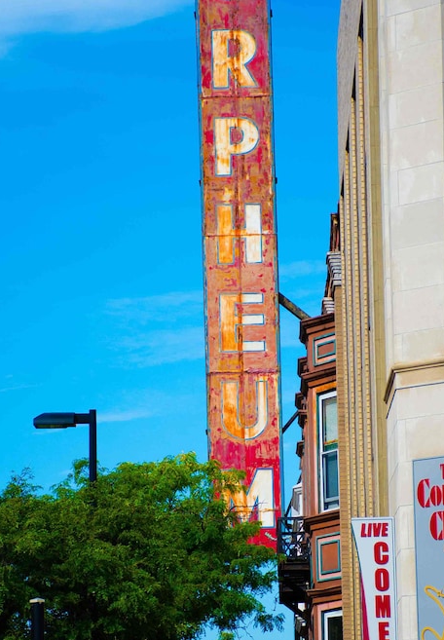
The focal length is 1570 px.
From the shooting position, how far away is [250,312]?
5190 centimetres

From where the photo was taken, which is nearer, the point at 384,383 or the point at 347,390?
the point at 384,383

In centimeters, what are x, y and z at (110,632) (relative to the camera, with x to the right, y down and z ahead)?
(-212, 593, 2970)

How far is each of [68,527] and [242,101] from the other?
85.9 feet

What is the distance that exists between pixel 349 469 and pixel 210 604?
7548 millimetres

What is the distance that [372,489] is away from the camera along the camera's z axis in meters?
24.5

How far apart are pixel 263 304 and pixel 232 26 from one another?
984 centimetres

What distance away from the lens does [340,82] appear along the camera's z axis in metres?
33.0

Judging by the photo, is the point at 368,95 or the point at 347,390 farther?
the point at 347,390

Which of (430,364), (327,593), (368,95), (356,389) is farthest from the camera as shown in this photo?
(327,593)

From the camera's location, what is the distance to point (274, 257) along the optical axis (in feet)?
172

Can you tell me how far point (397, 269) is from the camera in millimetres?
19265

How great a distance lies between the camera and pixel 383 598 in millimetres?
19466

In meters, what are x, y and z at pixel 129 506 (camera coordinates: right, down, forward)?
(-1.91, 3.87, 32.60)

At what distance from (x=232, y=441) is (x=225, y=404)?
1.30 m

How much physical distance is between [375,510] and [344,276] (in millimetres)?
10020

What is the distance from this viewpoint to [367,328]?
80.9ft

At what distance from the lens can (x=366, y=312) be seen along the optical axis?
2513 cm

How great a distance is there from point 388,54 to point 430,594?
6768mm

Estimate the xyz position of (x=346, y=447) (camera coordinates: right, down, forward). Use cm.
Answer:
(259, 266, 3269)

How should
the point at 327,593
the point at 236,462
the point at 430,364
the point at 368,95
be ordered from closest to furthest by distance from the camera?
the point at 430,364 < the point at 368,95 < the point at 327,593 < the point at 236,462

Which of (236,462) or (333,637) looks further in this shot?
(236,462)

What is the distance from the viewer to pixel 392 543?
63.2 ft
